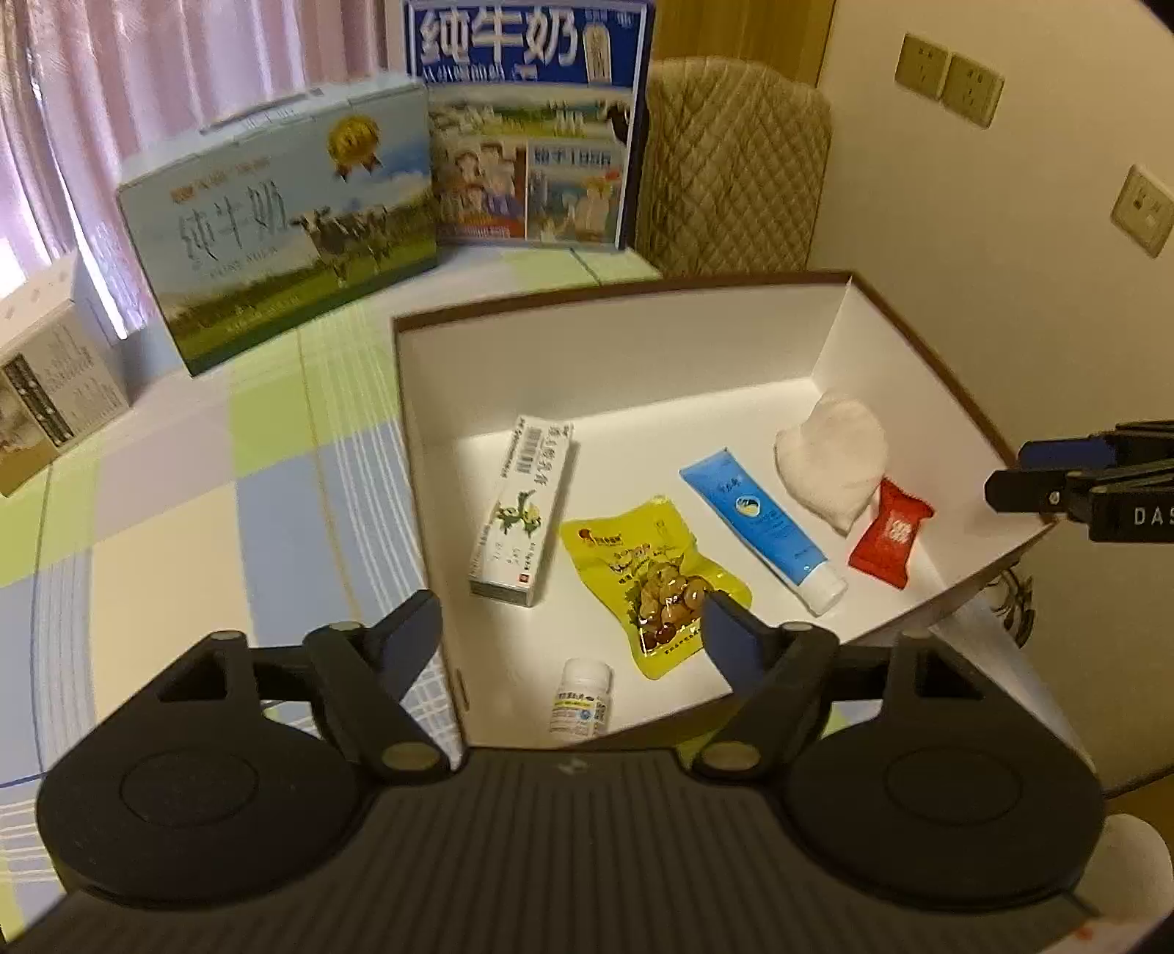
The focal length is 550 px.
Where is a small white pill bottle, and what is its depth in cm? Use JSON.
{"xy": [582, 696], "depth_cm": 27.2}
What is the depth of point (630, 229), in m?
0.550
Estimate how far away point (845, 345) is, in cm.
40.4
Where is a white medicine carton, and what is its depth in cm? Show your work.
Pixel: (523, 509)
Opposite edges: (494, 502), (553, 518)
Apparent size = √((553 - 494)² + (518 - 502)²) = 61 px
Physical size ≈ 3.7 cm
Depth = focal length × physical size / apparent size = 550 × 3.7 / 61 = 33.4 cm
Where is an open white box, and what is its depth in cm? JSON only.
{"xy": [624, 352], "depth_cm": 37.2}
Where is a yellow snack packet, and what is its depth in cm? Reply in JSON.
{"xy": [656, 579], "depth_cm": 31.6}
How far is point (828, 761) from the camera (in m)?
0.055
